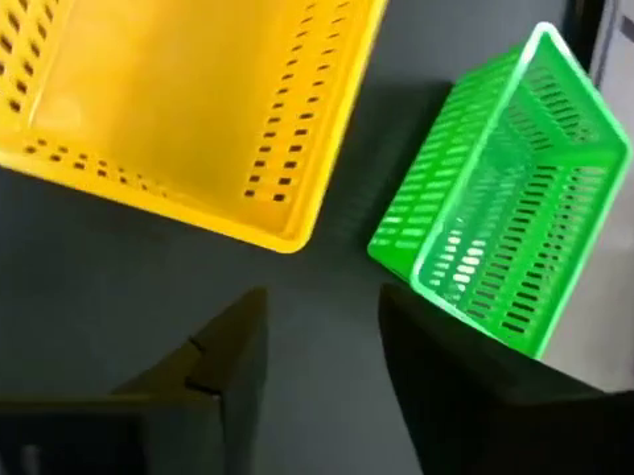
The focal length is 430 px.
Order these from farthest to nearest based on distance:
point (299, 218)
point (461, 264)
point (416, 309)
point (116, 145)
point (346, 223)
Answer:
point (461, 264)
point (346, 223)
point (116, 145)
point (299, 218)
point (416, 309)

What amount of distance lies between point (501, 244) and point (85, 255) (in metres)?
0.253

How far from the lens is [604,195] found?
26.6cm

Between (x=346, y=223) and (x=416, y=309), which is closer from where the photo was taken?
(x=416, y=309)

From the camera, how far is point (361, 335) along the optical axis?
0.831 feet

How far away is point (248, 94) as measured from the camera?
202mm

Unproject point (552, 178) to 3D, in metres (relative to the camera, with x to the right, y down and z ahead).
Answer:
(0.156, -0.039, 0.295)

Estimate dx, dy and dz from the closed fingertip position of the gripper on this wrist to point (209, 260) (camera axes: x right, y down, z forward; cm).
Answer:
(-5.6, -0.7, 9.4)

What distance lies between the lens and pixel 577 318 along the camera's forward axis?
76.20 inches

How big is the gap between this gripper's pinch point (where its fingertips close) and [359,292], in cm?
14.2

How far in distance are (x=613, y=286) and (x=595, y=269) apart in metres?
0.184

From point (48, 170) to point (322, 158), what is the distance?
84 millimetres

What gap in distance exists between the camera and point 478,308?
28.9 cm

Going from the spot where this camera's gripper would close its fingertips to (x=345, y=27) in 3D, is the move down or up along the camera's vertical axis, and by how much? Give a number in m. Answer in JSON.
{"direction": "up", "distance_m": 0.101}

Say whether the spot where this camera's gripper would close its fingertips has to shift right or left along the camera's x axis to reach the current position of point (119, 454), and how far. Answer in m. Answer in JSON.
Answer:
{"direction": "left", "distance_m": 0.021}

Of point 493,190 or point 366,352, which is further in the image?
point 493,190

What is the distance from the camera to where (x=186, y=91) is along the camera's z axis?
0.622ft

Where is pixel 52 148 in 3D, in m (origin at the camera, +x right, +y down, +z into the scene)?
(-0.092, -0.031, 0.144)

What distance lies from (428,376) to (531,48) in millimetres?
198

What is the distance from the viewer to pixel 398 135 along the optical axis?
0.838 ft

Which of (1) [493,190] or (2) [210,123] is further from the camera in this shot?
(1) [493,190]

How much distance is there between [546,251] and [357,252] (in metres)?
0.123

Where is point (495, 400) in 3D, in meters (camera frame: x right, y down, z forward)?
(0.025, 0.023, 0.062)

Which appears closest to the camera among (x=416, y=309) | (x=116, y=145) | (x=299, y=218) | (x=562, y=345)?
(x=416, y=309)

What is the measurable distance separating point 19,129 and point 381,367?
218 mm

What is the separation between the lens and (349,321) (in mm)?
248

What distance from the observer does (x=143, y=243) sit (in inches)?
7.42
